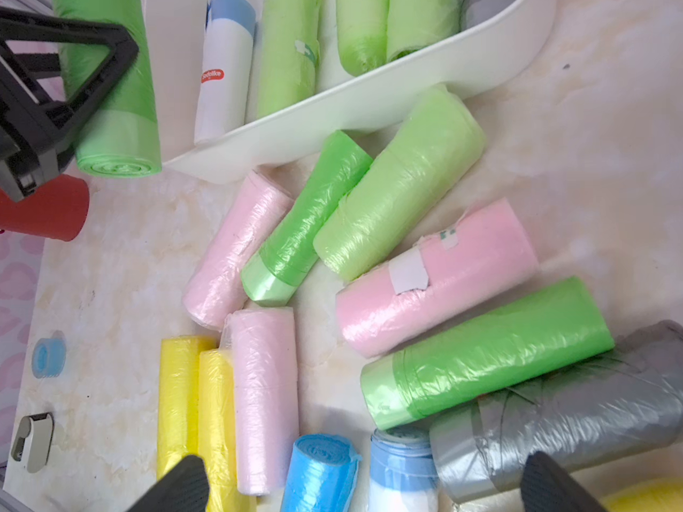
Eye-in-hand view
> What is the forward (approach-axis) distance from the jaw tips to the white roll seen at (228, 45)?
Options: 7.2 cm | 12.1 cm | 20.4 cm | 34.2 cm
34.2 cm
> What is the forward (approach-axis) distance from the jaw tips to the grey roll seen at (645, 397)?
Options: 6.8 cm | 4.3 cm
6.8 cm
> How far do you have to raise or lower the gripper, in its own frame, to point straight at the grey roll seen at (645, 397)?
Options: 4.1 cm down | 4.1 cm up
4.1 cm down
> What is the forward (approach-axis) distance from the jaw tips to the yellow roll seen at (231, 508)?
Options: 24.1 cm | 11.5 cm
11.5 cm
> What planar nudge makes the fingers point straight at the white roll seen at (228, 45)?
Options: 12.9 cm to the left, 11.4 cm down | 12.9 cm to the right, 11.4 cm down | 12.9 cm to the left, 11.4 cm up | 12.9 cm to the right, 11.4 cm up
12.9 cm to the left, 11.4 cm up
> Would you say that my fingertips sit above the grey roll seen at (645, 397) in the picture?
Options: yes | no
no
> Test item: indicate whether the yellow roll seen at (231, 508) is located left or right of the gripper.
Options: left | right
left
